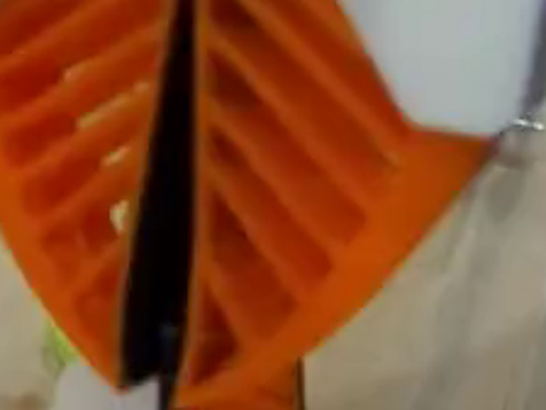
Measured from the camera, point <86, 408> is 14 centimetres away.
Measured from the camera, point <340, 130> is 13 centimetres away.
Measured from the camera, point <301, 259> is 13 centimetres away.
